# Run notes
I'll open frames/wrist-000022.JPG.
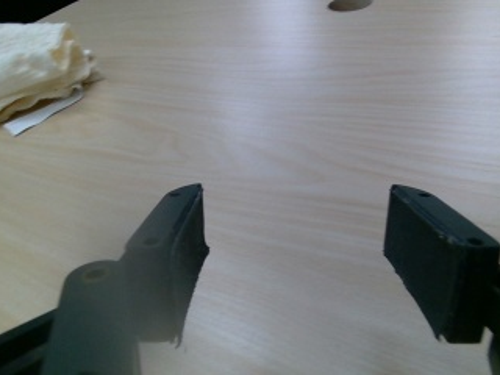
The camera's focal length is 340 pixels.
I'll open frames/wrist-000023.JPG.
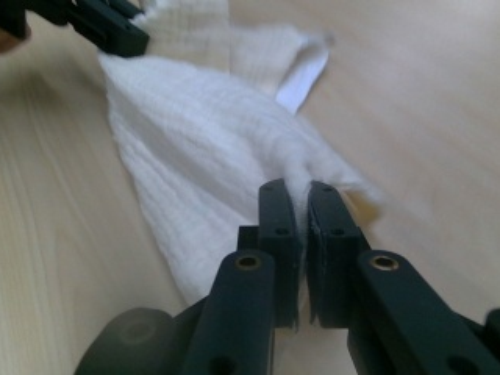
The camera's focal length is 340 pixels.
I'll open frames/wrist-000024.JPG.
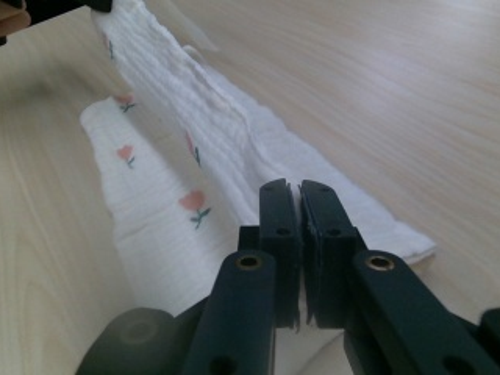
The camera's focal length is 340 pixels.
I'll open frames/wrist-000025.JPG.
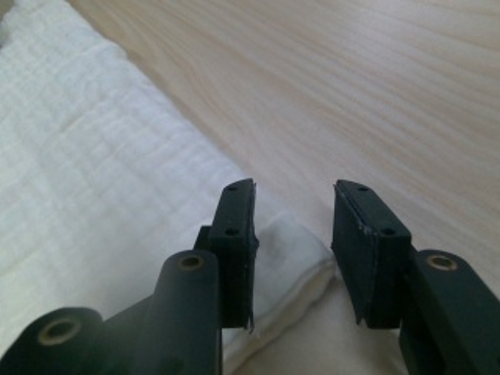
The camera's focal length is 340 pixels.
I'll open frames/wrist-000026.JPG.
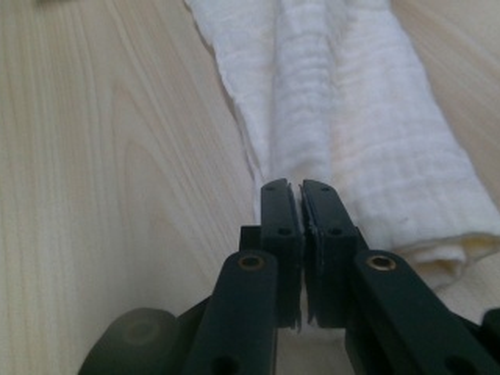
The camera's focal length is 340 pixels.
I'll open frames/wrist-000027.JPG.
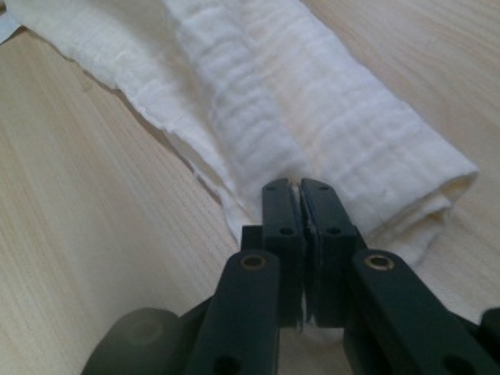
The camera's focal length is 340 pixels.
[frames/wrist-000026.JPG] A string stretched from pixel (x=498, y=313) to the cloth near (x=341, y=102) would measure 8.8cm.
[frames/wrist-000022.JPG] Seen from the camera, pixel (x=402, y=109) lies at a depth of 22.1cm.
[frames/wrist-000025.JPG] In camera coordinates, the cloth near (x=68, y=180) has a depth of 13.8cm.
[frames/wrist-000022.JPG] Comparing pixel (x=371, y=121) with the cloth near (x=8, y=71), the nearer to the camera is pixel (x=371, y=121).
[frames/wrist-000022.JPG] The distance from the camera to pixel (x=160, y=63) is 35.9cm.
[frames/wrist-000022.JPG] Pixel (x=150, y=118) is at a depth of 28.2cm.
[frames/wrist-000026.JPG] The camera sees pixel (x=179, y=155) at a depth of 14.8cm.
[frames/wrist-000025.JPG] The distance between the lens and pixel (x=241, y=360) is 8.8cm.
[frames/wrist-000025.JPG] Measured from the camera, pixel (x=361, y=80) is 14.4cm away.
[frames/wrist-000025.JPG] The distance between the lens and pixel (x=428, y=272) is 6.3cm.
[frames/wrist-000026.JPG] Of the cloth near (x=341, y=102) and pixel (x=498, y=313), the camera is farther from the cloth near (x=341, y=102).
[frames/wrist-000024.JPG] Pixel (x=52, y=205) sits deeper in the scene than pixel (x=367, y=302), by 18.4cm.
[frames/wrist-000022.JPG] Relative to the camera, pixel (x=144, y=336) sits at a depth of 7.2cm.
